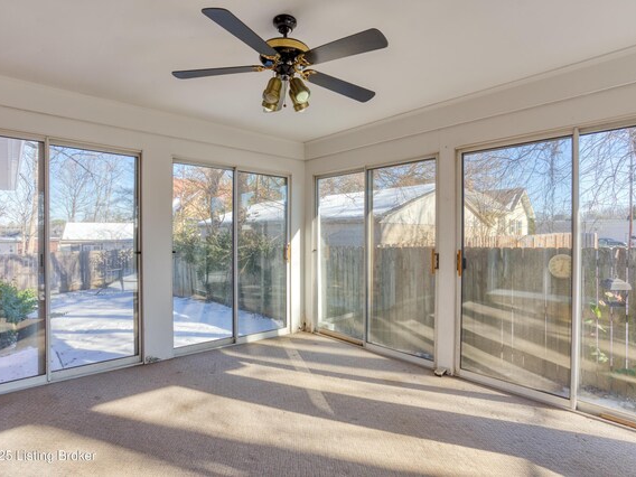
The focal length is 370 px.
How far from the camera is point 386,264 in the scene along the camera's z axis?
4.04 metres

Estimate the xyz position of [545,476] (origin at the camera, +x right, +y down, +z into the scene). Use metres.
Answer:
(1.24, 1.29, 1.99)

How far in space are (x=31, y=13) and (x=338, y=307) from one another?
3.75 m

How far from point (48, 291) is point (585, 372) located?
14.1 feet

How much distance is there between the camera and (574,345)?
2.68 m

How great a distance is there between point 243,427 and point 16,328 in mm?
2124

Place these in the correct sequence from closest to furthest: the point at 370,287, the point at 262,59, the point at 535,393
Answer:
1. the point at 262,59
2. the point at 535,393
3. the point at 370,287

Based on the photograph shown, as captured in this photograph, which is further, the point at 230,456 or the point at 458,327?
the point at 458,327

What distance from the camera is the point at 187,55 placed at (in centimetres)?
250

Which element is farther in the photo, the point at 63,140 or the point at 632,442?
the point at 63,140

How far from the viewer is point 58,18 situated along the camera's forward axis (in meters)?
2.11

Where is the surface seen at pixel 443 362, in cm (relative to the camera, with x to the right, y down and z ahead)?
(117, 115, 344)

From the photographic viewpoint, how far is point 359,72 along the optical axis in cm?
273

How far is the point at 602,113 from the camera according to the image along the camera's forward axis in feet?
8.19

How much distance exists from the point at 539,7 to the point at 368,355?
3255 millimetres

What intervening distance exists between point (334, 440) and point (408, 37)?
2529 mm

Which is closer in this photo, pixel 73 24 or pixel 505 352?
pixel 73 24

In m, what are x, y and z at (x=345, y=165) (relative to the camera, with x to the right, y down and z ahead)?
(0.33, -0.86, 4.37)

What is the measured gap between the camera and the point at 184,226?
13.0ft

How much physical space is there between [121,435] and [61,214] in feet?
6.47

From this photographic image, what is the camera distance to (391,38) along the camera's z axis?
2258 mm

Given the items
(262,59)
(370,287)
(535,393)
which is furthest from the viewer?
(370,287)

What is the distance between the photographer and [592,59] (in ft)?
8.06
